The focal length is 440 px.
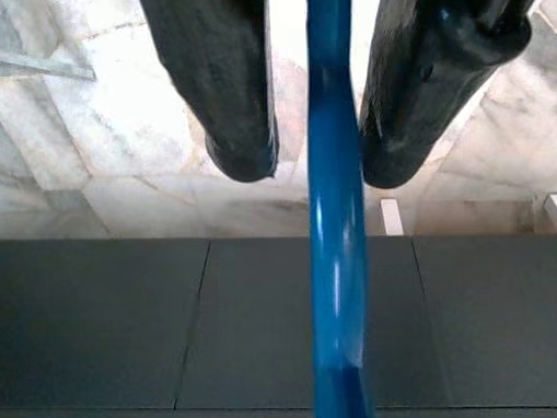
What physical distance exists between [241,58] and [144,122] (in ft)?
3.003

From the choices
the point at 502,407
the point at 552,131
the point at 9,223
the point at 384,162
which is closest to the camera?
the point at 384,162

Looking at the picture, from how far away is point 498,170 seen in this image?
3.131ft

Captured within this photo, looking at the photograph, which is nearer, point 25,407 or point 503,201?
point 25,407

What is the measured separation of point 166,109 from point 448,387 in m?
0.713

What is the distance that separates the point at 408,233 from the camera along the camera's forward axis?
1.090m

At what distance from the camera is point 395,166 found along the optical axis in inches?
3.34

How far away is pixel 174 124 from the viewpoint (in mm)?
924

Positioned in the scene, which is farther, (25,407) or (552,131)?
(552,131)

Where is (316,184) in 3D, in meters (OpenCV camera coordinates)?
(0.006, -0.004, 0.065)

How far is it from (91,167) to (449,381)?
84.6 centimetres

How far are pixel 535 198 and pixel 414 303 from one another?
547 mm

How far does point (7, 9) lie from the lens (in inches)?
31.53

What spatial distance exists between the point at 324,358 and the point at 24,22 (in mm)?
943

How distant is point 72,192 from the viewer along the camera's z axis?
1.060 m

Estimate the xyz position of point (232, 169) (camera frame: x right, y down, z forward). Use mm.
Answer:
(-9, -8, 91)

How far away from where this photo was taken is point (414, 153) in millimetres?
79

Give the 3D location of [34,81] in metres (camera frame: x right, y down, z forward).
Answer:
(-0.474, -0.248, 0.885)

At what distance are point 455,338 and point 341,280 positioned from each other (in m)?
0.627

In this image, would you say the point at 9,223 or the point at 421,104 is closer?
the point at 421,104

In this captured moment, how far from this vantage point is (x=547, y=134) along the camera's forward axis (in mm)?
887

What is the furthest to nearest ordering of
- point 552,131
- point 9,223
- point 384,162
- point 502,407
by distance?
point 9,223, point 552,131, point 502,407, point 384,162

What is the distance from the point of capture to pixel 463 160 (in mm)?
946
